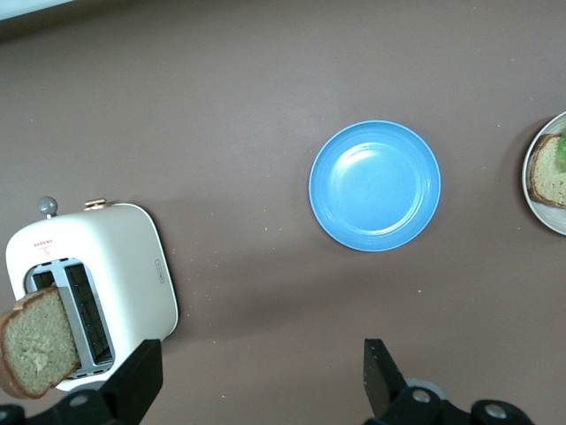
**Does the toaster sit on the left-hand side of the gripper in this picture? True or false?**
true

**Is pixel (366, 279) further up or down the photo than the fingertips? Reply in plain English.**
In the photo, pixel (366, 279) appears further up.

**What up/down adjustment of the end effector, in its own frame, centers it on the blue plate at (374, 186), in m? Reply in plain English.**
In the gripper frame, the vertical correction needed to align with the blue plate at (374, 186) is 0.076 metres up.

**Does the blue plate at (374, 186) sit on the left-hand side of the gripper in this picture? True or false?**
false

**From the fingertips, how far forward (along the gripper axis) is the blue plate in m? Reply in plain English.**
Along the gripper's pointing direction, the blue plate lies ahead of the fingertips by 0.376 metres.

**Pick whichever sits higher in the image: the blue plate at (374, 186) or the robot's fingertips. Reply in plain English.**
The blue plate at (374, 186) is higher in the image.

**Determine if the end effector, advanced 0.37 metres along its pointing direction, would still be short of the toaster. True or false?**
false

